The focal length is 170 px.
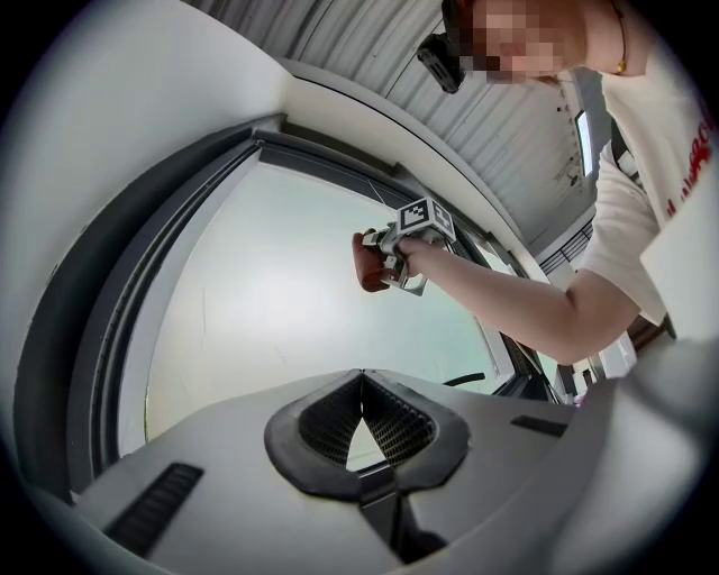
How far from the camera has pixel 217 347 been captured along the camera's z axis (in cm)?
16.5

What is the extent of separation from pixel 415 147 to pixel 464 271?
4.665 ft

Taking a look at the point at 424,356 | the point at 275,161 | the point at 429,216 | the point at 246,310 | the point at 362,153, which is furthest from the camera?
the point at 362,153

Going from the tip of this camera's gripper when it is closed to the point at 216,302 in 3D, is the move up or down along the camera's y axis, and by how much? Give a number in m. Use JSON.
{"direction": "up", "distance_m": 0.029}

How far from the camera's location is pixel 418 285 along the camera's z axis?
30.9 centimetres

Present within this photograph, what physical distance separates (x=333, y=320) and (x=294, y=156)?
53.8 centimetres

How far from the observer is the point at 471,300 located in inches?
8.89

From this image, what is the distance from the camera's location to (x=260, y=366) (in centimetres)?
18.1

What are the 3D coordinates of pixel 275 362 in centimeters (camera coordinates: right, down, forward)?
(-10.8, 9.9, 19.4)

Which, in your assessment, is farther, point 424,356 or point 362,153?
point 362,153

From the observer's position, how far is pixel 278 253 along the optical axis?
297mm

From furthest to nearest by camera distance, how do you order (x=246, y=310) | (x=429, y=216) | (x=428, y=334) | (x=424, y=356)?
(x=428, y=334) > (x=424, y=356) > (x=429, y=216) > (x=246, y=310)

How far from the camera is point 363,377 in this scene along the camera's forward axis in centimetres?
9.8

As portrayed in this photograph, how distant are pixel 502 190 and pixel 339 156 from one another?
2.467 metres

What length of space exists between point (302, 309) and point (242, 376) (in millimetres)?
128

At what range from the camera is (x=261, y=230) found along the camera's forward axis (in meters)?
0.309

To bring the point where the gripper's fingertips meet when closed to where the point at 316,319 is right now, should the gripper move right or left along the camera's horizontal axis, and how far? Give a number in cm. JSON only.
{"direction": "left", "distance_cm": 7.6}

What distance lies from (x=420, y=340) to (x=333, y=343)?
0.195 meters

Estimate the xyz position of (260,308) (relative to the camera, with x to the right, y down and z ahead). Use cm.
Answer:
(-14.5, 3.3, 22.4)

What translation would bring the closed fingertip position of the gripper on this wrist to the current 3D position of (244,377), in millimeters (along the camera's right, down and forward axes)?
(-145, 57, 54)

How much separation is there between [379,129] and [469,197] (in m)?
1.208

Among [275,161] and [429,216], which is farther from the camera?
[275,161]

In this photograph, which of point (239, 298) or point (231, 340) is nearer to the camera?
point (231, 340)

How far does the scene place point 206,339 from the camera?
0.534 ft

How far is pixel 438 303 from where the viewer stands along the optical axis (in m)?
0.456

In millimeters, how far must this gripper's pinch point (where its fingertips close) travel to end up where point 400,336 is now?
227

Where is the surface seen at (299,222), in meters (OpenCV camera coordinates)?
(-0.144, -0.149, 0.377)
